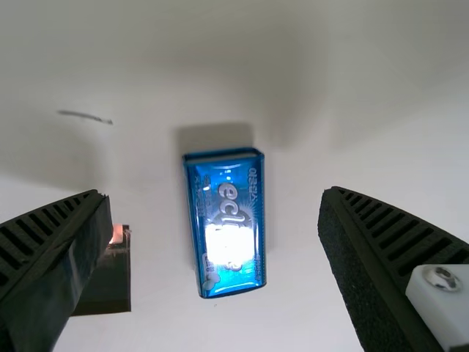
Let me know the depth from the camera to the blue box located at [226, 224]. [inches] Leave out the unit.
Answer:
5.8
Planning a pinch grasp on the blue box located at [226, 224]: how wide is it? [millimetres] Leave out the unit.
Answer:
38
